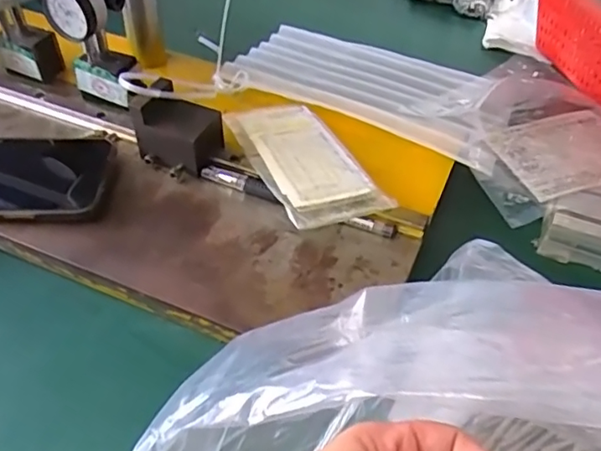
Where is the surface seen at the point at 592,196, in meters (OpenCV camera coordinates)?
(0.213, -0.021, 0.406)

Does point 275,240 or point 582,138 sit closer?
point 275,240

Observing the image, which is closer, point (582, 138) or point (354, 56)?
point (582, 138)

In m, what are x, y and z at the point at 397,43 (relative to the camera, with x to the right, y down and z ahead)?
(0.122, -0.228, 0.702)

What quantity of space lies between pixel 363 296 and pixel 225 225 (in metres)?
0.14

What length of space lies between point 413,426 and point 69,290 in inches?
9.55

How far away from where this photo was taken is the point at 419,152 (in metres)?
0.45

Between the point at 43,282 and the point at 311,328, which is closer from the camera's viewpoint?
the point at 311,328

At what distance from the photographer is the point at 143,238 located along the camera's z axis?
1.270 ft

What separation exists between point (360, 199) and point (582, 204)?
0.541 ft

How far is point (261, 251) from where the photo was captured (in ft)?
1.24

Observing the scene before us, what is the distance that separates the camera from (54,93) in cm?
49.0

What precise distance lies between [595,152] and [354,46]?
26.9 centimetres

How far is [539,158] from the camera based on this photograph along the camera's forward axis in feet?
1.43

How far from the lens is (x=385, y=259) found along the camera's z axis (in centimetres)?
37.8

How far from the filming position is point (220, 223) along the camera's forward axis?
39.5 cm

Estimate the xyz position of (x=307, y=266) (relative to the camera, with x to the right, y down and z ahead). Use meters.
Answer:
(0.004, 0.027, 0.370)

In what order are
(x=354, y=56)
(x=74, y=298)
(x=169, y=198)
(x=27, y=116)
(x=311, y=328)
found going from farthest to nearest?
(x=354, y=56), (x=27, y=116), (x=169, y=198), (x=74, y=298), (x=311, y=328)

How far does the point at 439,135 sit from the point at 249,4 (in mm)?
467

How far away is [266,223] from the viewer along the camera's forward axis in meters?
0.40

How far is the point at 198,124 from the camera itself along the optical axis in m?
0.41

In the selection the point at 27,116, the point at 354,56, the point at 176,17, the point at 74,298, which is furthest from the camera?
the point at 176,17

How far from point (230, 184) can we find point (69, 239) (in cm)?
11.6
